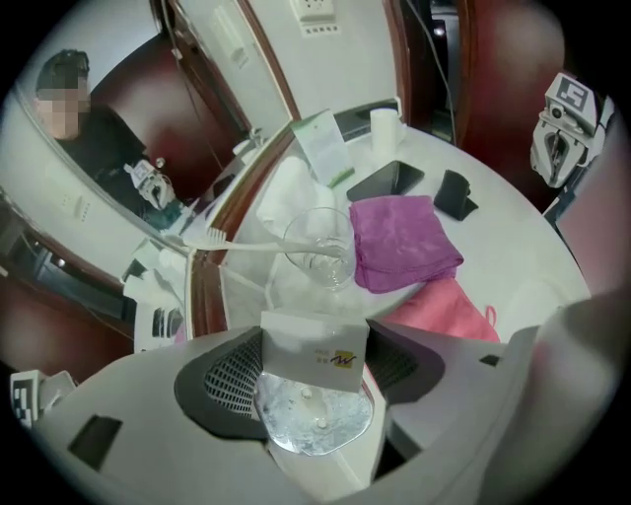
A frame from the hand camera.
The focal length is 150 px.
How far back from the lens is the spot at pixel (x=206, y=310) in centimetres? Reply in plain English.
The estimated depth of the spot at pixel (x=206, y=310) from the camera is 10.2cm.
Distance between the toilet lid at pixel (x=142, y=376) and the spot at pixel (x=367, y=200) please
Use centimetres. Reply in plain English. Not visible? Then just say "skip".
skip
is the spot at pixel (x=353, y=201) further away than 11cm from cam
Yep
